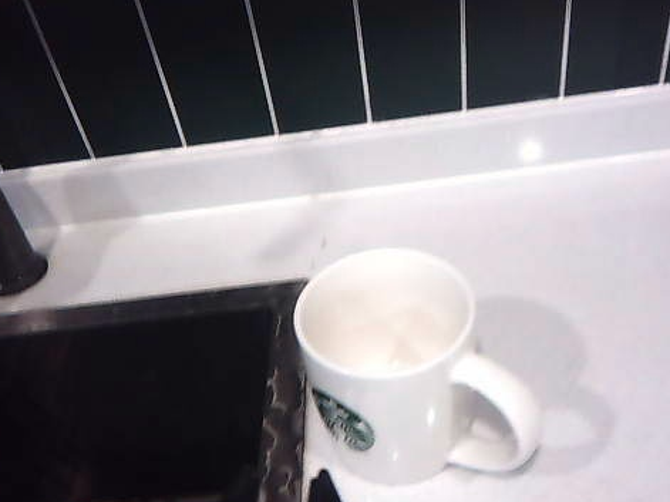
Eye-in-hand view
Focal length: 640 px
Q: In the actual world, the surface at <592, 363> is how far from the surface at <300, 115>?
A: Straight line: 28.9 centimetres.
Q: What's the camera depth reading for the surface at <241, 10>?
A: Looks like 46.9 centimetres.
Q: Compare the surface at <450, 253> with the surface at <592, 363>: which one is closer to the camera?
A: Should be the surface at <592, 363>.
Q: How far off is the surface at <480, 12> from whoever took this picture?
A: Roughly 47.0 centimetres.
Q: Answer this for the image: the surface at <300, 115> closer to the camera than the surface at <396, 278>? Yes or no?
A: No
